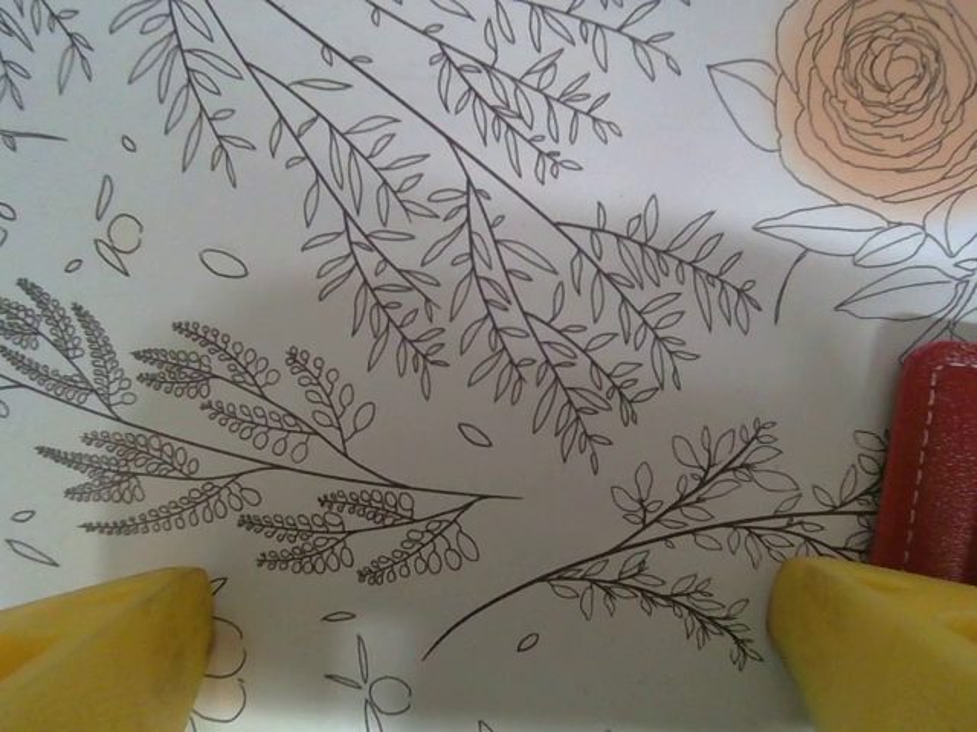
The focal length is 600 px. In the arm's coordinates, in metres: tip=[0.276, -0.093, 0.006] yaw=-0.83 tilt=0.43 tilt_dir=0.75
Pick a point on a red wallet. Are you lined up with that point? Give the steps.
Red wallet: pixel (931, 458)
Spot straight below the gripper: (505, 584)
Error right in the image ≈ 0.062 m
Error up in the image ≈ 0.020 m
Image right, in the arm's axes = (cos(yaw), sin(yaw)) = (cos(-0.83), sin(-0.83)) = (0.675, -0.738)
Image up, in the arm's axes = (-sin(yaw), cos(yaw)) = (0.738, 0.675)
Move = error right · image right + error up · image up = 0.062 · (0.675, -0.738) + 0.020 · (0.738, 0.675) = (0.057, -0.032) m
Target = tip + move = (0.276, -0.093) + (0.057, -0.032) = (0.333, -0.125) m
Distance to move = √(0.057² + (-0.032)²) = 0.065 m
Lined up (within 0.02 m)? 0.065 ≥ 0.02, so no
